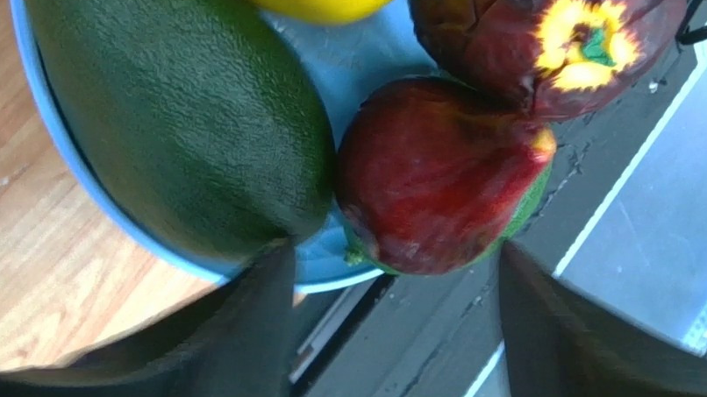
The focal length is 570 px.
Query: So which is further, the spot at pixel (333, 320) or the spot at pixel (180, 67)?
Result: The spot at pixel (333, 320).
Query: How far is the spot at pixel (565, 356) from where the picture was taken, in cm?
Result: About 8.3 centimeters.
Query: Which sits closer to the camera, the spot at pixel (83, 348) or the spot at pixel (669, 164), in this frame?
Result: The spot at pixel (83, 348).
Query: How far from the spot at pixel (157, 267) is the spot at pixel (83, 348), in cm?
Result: About 3.4 centimeters.
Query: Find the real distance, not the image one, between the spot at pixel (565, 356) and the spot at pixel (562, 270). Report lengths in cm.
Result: About 30.2 centimeters.
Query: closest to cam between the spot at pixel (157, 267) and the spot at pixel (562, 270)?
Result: The spot at pixel (157, 267).
